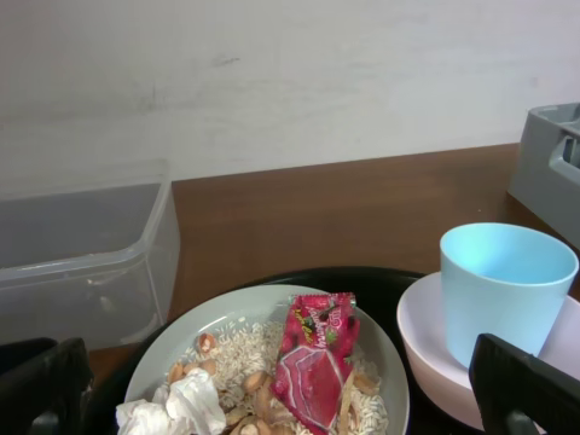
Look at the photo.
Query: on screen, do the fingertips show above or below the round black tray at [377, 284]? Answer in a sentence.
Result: The fingertips appear below the round black tray at [377, 284] in the camera image.
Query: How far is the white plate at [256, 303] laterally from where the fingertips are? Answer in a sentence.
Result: Measured left/right from the fingertips, the white plate at [256, 303] sits 0.9 inches left.
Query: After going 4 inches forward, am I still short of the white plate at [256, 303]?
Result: Yep
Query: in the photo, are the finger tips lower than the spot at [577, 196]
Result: Yep.
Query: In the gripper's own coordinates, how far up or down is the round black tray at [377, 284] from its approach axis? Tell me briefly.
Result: Move 5.3 inches down.
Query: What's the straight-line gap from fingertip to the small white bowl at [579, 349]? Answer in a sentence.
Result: The separation between the fingertips and the small white bowl at [579, 349] measures 9.5 inches.
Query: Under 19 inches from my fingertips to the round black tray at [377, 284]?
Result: Yep
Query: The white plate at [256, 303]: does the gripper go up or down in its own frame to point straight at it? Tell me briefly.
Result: It's down in the gripper's frame.
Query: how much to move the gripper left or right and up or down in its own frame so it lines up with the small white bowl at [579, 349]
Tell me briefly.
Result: Go 7.3 inches right and 4.2 inches down.
